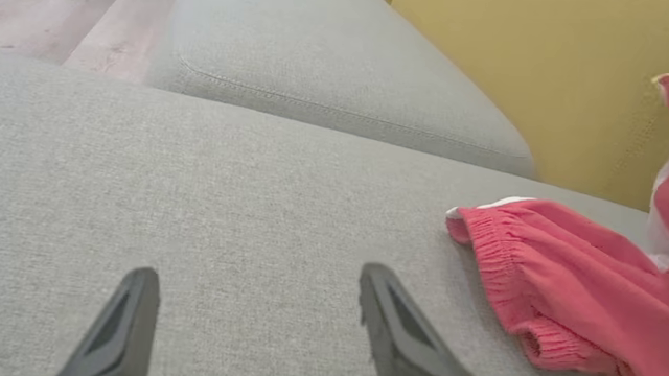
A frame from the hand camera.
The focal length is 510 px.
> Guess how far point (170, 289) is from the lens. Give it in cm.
Its depth is about 22.9 centimetres.
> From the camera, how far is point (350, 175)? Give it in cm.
The depth is 39.5 centimetres.
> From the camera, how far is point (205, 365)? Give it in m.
That's 0.203 metres.
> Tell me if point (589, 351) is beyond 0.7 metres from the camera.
No
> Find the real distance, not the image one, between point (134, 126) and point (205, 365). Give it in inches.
It comes to 8.3 inches.
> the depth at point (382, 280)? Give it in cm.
9.9 centimetres, roughly.
